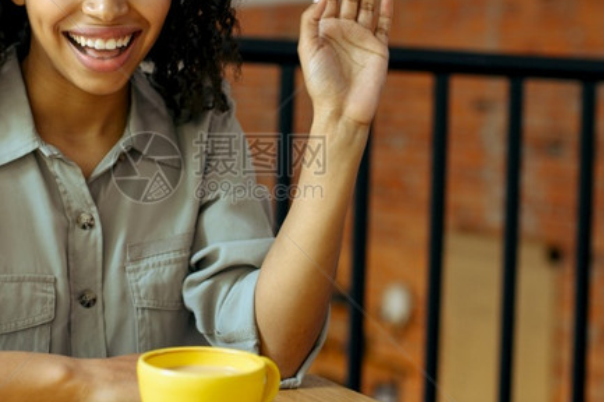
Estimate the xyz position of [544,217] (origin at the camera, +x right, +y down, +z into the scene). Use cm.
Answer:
(128, 8, 550)

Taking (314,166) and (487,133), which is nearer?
(314,166)

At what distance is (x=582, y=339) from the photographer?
160 cm

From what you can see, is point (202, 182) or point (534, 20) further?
point (534, 20)

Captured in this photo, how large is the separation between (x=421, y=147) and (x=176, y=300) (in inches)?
199

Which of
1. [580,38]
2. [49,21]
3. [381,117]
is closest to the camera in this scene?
[49,21]

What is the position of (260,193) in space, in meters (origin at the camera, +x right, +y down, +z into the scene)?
(-0.05, -0.01, 1.12)

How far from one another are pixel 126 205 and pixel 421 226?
16.8 feet

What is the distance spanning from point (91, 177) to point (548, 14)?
4.76m

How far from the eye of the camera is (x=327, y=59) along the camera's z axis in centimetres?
100

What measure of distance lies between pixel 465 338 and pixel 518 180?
14.4 ft

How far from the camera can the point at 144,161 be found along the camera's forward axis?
1.07 meters

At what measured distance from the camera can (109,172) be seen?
3.42ft

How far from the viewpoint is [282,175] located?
3.63ft

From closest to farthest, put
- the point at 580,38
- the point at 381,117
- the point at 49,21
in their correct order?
the point at 49,21 < the point at 580,38 < the point at 381,117

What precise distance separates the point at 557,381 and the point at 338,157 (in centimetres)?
478

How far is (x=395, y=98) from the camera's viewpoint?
626 cm

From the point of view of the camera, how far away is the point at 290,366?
101cm

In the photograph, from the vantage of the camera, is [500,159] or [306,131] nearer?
[306,131]

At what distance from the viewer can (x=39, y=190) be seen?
38.4 inches

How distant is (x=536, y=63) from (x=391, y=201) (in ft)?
15.9

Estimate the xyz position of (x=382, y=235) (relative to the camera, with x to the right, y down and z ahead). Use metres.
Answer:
(0.50, 0.21, 6.35)

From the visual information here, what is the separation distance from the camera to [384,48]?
3.32 feet
